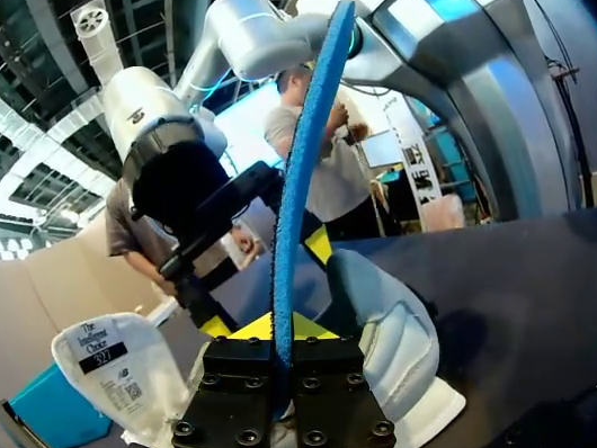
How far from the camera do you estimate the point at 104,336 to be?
0.09 m

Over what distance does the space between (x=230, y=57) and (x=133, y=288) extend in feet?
8.14

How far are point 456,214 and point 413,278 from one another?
142.0 centimetres

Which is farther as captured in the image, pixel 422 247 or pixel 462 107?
pixel 462 107

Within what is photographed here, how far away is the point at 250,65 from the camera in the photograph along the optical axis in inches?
12.78

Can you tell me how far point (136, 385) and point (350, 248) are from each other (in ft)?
1.50

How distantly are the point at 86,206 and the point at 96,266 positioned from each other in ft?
16.50

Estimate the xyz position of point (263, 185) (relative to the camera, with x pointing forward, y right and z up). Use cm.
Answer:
(18.7, -2.8, 3.1)

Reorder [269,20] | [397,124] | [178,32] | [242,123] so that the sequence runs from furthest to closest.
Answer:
1. [178,32]
2. [242,123]
3. [397,124]
4. [269,20]

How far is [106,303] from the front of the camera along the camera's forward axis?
1.84 m

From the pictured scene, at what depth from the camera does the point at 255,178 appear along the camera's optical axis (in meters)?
0.19

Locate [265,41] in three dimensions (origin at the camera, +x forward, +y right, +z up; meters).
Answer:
(0.306, -0.050, 0.303)

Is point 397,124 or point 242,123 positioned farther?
point 242,123

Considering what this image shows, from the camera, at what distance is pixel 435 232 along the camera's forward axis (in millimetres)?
327

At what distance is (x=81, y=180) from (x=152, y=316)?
545.0cm

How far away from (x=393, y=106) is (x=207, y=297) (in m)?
1.87

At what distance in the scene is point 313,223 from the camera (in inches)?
7.05

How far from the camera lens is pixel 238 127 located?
1803 millimetres

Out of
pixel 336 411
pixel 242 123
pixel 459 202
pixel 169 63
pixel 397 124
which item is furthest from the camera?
pixel 169 63

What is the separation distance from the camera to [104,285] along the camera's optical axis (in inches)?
74.44

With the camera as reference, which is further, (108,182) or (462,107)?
(108,182)

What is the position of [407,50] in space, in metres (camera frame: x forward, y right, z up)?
(0.340, 0.221, 0.340)

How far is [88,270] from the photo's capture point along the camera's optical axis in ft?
5.95
